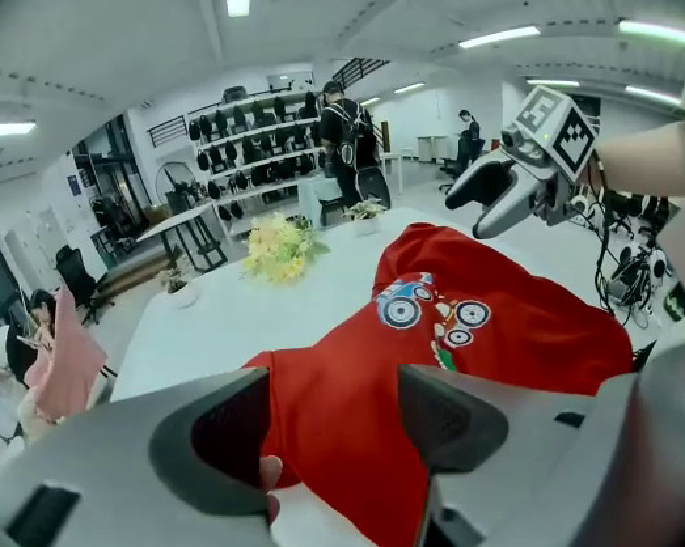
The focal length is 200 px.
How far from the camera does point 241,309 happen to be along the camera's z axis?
0.324 metres

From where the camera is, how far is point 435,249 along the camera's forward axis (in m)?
0.260

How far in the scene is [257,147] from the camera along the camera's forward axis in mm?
2265

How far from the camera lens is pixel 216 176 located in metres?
2.212

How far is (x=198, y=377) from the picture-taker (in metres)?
0.220

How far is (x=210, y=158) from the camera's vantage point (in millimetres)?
2053

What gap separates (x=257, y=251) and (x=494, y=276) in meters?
0.433

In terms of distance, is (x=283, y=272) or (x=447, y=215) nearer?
(x=283, y=272)

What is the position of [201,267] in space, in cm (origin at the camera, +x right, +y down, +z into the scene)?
(-184.8, -7.2, 225.5)

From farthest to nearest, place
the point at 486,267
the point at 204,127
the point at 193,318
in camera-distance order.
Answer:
the point at 204,127, the point at 193,318, the point at 486,267

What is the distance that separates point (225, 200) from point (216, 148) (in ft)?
2.341

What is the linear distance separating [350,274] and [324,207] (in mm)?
1923

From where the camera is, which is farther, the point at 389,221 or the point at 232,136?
the point at 232,136

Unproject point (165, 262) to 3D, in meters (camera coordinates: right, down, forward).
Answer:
(-2.738, -0.163, 2.444)

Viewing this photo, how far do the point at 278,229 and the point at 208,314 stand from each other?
0.710 ft

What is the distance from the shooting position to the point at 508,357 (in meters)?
0.165

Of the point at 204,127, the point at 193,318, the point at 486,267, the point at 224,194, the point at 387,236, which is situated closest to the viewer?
the point at 486,267

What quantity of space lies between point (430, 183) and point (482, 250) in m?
4.362

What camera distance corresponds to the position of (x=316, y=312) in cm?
30.0

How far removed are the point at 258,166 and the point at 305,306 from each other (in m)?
2.824

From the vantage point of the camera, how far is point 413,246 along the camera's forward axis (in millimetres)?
281

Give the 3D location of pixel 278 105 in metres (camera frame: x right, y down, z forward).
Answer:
(-0.825, -2.188, 2.020)

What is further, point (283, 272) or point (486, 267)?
point (283, 272)
